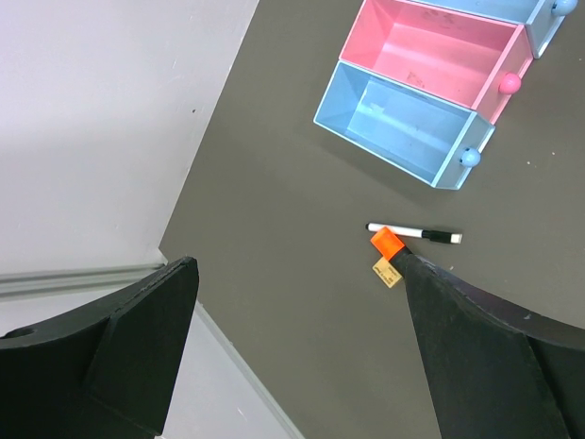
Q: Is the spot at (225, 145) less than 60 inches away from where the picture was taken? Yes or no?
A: yes
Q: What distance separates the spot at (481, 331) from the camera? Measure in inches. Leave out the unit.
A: 3.3
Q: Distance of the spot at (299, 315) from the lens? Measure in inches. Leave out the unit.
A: 20.7
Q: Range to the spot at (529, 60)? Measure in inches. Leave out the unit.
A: 13.9
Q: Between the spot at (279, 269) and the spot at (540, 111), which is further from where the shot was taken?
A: spot at (279, 269)
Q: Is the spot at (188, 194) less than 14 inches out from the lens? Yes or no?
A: no
